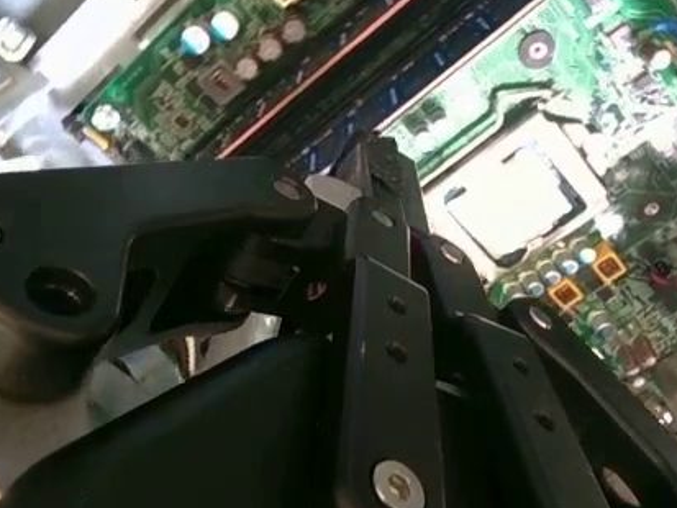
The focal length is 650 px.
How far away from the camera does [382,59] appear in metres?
0.195

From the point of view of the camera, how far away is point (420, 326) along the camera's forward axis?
0.091 metres

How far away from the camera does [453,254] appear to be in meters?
0.124

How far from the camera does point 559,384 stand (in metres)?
0.106

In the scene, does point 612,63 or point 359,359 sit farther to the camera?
point 612,63

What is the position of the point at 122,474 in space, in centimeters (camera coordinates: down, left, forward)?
(2.0, 1.9, 6.0)

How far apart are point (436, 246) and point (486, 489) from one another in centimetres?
5.5

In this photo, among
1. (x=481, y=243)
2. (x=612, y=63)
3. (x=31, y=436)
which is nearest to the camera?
(x=31, y=436)

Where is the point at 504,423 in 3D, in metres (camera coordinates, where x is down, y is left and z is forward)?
(0.021, -0.020, 0.081)

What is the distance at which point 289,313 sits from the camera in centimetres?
11.1

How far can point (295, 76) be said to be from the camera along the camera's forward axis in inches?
7.17

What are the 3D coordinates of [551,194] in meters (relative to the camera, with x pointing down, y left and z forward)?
(-0.021, -0.073, 0.220)

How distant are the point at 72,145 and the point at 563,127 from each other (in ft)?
0.551

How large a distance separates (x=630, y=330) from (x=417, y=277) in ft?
0.578

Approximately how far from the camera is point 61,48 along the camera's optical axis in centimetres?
20.3

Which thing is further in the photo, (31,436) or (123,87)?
(123,87)

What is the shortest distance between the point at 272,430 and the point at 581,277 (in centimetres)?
19.4

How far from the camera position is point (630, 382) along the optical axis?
0.896ft

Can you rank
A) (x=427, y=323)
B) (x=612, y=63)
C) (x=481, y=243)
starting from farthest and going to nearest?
1. (x=481, y=243)
2. (x=612, y=63)
3. (x=427, y=323)

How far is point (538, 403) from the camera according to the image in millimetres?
86

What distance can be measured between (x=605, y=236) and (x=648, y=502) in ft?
0.517

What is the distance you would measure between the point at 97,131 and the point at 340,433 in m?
0.173

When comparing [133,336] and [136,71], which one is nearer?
[133,336]
